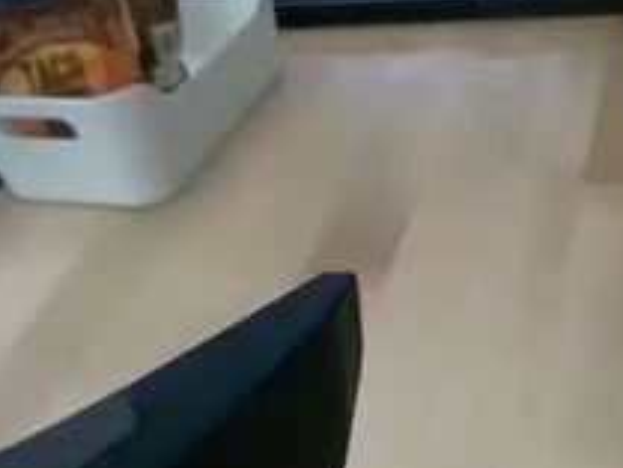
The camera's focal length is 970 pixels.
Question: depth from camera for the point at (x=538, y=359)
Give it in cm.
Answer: Depth: 43.4 cm.

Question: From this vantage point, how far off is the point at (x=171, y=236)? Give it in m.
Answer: Close to 0.585 m.

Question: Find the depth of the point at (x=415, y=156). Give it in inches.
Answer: Approximately 23.0 in.

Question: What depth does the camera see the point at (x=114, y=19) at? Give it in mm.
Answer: 604 mm.

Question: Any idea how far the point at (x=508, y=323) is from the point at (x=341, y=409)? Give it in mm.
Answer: Roughly 367 mm.

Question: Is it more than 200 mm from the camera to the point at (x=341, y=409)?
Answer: no

